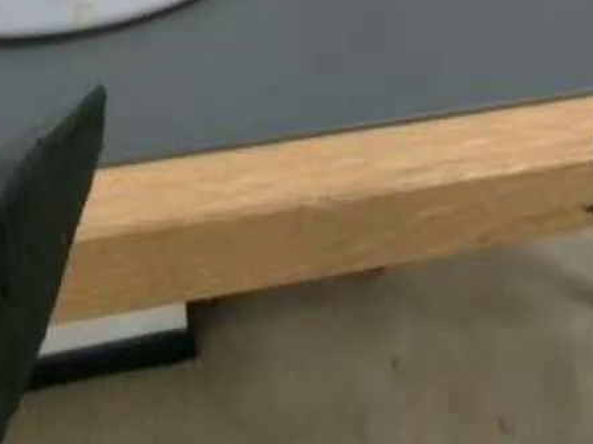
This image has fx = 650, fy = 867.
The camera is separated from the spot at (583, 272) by 1351mm.
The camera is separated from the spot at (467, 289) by 1312mm.
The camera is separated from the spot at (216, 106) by 204mm.
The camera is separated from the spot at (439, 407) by 1152mm.
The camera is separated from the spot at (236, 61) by 221mm.
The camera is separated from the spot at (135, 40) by 226mm.
